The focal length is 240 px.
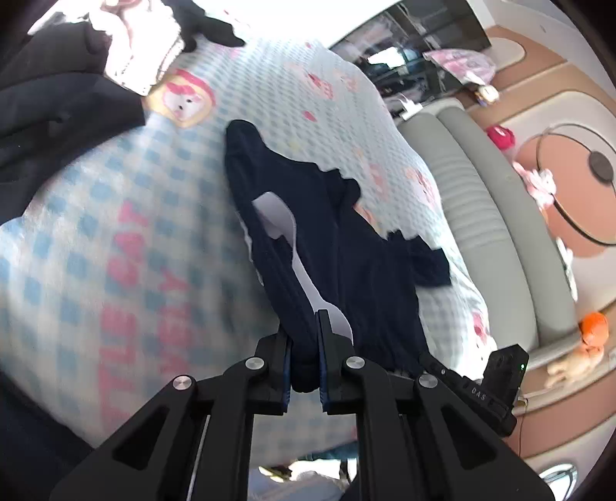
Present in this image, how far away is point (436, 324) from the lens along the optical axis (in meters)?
0.423

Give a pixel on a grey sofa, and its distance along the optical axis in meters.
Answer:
(481, 200), 0.817 meters

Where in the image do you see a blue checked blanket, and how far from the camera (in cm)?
[116,231], 12.2 cm

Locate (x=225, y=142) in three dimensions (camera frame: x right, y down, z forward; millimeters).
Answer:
(-87, -128, 235)

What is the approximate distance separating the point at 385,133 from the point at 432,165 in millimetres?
429

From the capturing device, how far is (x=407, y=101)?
1188mm

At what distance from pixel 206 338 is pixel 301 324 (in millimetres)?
86

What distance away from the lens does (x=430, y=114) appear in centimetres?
119.5

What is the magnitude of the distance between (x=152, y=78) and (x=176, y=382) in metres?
0.266

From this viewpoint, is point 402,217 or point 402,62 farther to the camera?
point 402,62

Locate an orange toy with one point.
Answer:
(593, 328)

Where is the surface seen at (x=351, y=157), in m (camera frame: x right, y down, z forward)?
(0.113, -0.230, 0.517)

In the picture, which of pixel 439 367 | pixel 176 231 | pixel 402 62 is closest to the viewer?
pixel 176 231

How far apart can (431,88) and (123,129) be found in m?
2.585

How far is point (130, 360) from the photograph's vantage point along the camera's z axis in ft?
0.343

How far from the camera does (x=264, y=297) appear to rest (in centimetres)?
20.1

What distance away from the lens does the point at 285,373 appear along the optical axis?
0.078 meters

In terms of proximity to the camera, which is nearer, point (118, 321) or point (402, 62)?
point (118, 321)

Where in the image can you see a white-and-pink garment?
[143,50]

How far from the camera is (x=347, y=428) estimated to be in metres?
0.217

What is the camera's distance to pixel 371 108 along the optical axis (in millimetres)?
847

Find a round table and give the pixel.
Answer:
[578, 185]
